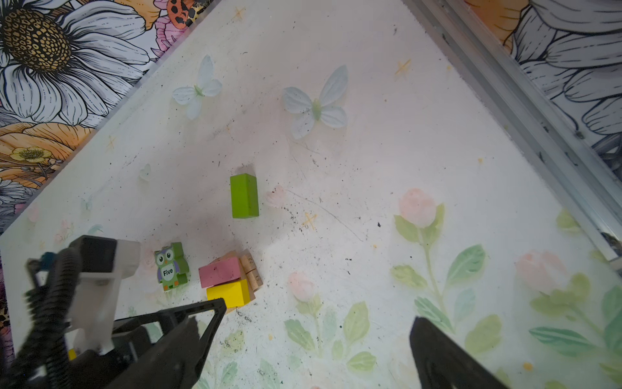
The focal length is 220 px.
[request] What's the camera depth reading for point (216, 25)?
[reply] 40.4 cm
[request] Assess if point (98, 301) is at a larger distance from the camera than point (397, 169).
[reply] No
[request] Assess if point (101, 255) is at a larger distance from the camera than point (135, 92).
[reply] No
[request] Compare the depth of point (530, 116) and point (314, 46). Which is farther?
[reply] Point (314, 46)
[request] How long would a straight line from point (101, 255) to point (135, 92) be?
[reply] 42.9 cm
